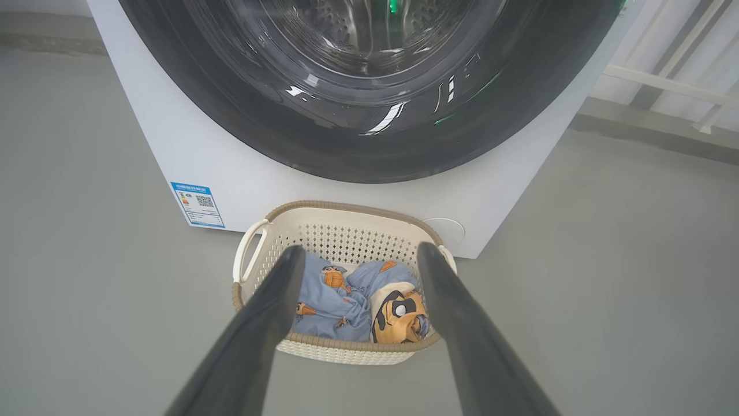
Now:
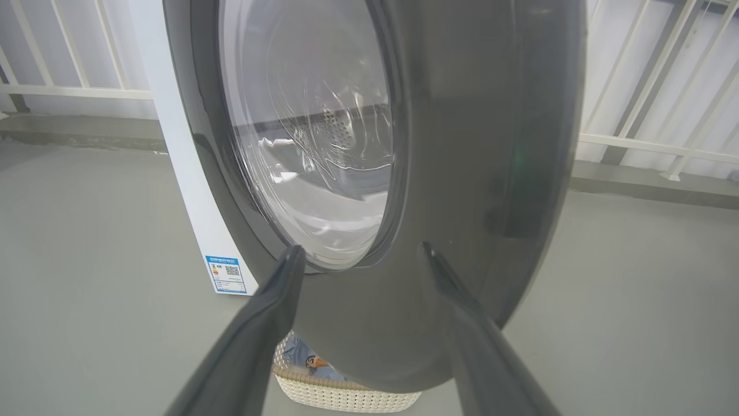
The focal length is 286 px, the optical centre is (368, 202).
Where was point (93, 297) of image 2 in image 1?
[48, 225]
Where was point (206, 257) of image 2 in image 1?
[172, 184]
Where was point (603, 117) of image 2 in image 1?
[647, 51]
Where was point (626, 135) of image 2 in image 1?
[666, 75]
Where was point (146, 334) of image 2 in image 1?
[109, 269]
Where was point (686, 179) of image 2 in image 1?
[717, 133]
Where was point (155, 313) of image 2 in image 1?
[120, 245]
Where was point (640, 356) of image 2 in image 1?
[651, 316]
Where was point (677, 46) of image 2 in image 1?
out of view
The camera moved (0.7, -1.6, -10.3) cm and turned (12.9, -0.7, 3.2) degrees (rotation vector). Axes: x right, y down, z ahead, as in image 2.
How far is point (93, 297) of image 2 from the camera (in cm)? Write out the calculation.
Same point in image 1: (48, 225)
Lens distortion: too large to triangulate
Estimated depth ≈ 58.7 cm
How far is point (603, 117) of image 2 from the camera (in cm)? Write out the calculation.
Same point in image 1: (647, 51)
Lens distortion: too large to triangulate
Estimated depth ≈ 119.7 cm
